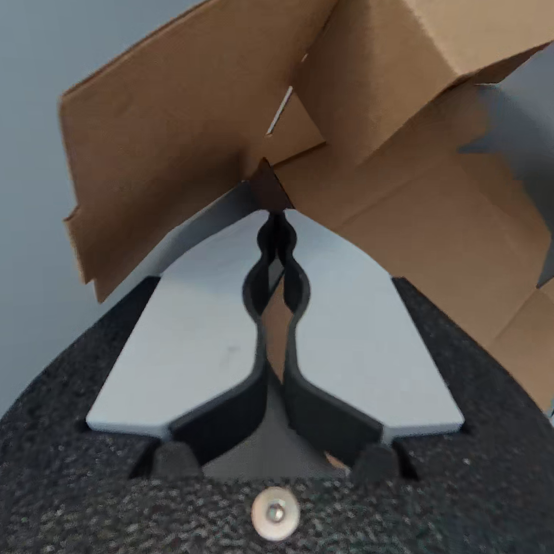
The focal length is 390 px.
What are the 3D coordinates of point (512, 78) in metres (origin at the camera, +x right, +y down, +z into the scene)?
(0.183, -0.157, 0.291)

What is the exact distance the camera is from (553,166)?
293mm

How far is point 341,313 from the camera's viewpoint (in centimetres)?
8.5

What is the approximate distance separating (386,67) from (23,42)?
0.139 m

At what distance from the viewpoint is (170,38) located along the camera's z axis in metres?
0.061

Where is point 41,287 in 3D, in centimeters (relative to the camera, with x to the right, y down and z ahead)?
(-8.1, 0.3, 13.6)

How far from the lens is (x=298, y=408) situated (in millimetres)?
75

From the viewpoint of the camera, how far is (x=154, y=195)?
0.102 m

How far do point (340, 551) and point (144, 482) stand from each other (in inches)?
1.03

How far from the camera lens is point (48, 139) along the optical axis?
14.3cm

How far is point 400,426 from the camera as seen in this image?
65mm

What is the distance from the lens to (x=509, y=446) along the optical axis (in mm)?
62

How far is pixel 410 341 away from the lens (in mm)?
79

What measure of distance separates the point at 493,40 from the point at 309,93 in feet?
0.164

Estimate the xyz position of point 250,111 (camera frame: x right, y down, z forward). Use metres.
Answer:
(-0.008, -0.049, 0.110)
